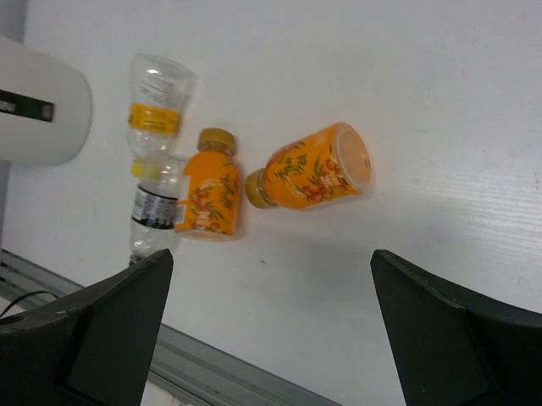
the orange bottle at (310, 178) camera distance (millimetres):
270
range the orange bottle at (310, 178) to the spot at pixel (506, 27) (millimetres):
201
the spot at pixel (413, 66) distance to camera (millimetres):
299
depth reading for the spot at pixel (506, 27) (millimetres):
268
